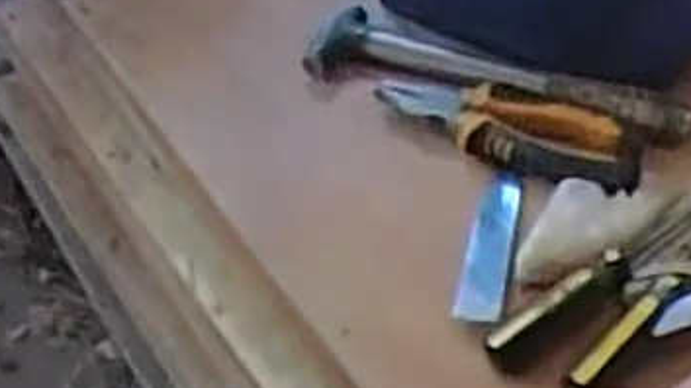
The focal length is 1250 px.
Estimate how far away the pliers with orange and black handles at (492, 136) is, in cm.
71.9
